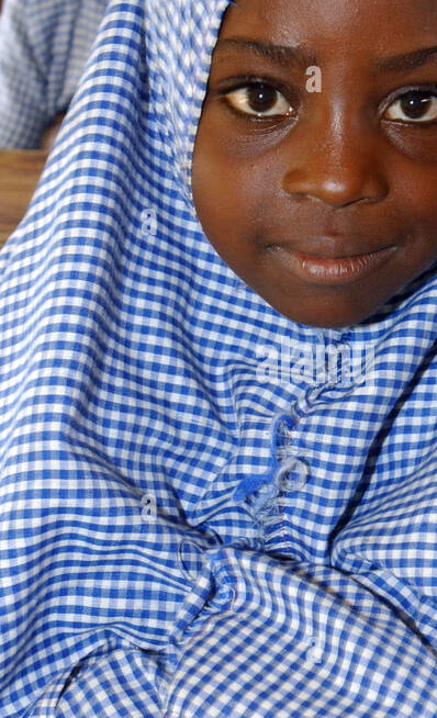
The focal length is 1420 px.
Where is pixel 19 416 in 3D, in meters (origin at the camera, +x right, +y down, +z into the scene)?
(-0.10, 0.03, 0.74)

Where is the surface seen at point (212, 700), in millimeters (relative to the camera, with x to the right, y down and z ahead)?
(-3, 163, 672)

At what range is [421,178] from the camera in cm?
69

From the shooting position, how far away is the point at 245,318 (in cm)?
80

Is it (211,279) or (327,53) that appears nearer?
(327,53)

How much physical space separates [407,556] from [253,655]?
0.09 meters

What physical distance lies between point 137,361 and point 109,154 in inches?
4.4

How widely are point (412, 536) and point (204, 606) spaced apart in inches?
4.7

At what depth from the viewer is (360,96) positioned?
664mm

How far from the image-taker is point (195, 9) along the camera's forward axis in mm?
708

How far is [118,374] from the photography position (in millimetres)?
768

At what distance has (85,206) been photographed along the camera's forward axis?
0.76 meters

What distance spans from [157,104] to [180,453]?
194 millimetres

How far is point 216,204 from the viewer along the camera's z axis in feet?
2.35

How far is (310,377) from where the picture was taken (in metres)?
0.79

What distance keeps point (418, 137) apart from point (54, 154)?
24 centimetres

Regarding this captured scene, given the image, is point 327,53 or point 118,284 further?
point 118,284

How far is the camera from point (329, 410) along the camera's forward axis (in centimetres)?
75

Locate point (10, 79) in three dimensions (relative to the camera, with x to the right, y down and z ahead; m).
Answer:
(-0.22, -0.29, 1.53)

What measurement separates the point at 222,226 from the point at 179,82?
0.08 meters
